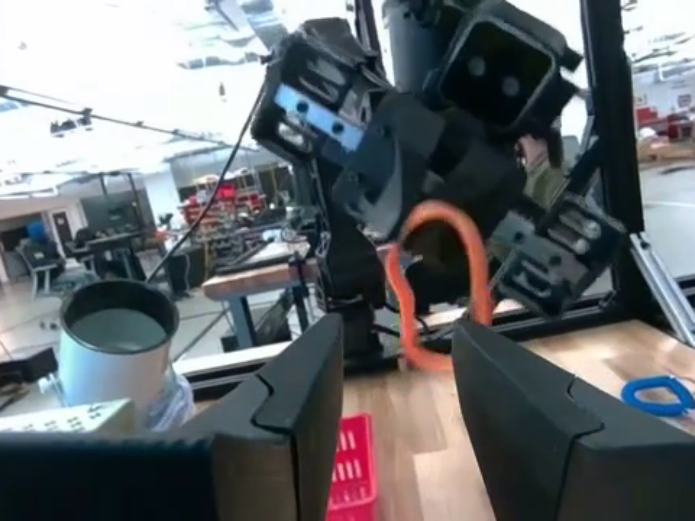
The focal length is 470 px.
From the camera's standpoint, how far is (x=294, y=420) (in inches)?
2.44

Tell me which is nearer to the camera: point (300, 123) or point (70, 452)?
point (70, 452)

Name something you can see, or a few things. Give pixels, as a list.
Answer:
- orange rubber band [442,282]

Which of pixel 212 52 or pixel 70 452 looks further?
pixel 212 52

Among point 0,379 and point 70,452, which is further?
point 0,379

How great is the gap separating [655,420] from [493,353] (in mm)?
28

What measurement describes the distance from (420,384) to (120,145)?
13.465 ft

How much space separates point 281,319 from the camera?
2.156m

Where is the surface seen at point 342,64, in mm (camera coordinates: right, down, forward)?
(-2, -92, 221)

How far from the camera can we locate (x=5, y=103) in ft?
12.323

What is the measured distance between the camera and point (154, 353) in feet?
1.567

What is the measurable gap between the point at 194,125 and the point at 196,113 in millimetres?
94

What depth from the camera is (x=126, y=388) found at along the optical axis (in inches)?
18.49

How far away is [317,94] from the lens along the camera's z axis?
9.04 inches

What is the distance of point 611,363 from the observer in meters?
0.495

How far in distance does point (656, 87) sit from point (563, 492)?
4872 mm

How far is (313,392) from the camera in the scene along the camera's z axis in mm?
70

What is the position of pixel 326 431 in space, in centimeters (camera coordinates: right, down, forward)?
(-0.4, 3.0, 8.1)
